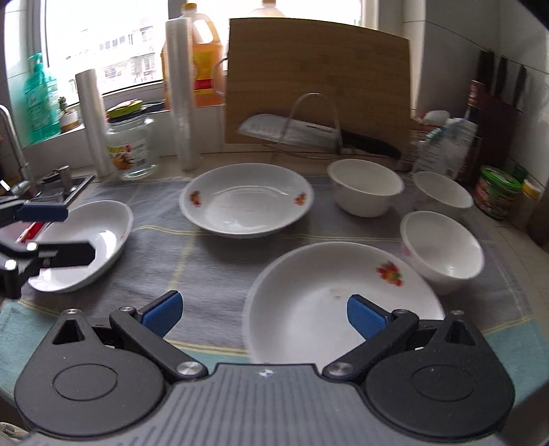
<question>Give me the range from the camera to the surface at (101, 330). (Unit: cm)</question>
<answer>7.7</answer>
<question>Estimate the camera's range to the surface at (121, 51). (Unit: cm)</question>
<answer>49.5</answer>
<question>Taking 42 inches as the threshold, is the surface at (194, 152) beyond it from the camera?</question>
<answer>no</answer>
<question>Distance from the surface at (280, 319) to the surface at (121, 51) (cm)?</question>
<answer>77.6</answer>
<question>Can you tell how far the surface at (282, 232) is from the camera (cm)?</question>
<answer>33.2</answer>
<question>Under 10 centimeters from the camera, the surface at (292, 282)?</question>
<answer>no</answer>
